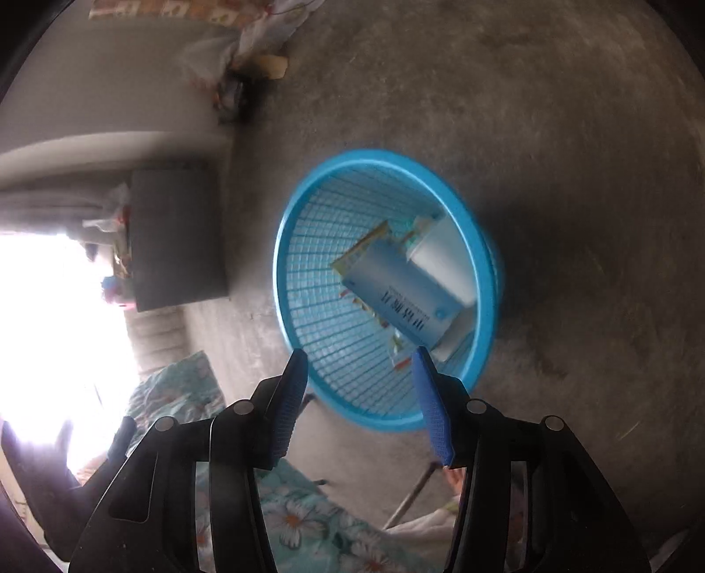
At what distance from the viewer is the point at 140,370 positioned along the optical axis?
5.602 ft

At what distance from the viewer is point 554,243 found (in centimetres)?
25.0

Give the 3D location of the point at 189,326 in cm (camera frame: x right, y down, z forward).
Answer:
(-135.1, 27.3, 187.2)

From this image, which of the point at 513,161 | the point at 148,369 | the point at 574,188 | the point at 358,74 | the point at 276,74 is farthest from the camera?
the point at 148,369

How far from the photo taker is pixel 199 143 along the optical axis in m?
0.823

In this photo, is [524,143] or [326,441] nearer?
[524,143]

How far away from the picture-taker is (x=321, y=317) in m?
0.306

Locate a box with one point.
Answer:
(396, 287)

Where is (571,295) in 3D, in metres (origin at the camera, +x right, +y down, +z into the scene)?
(0.245, 0.003, 0.242)

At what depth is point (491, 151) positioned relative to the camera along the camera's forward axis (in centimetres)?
28.3

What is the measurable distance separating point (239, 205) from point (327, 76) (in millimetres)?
527

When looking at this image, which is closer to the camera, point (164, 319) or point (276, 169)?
point (276, 169)

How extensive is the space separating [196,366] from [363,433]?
383mm

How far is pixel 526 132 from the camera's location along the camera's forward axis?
0.242m

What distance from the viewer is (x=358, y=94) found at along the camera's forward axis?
416 millimetres

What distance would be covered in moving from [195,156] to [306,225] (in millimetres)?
1012

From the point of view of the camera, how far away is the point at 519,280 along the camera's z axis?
0.289 metres

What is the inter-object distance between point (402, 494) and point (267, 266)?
667 millimetres
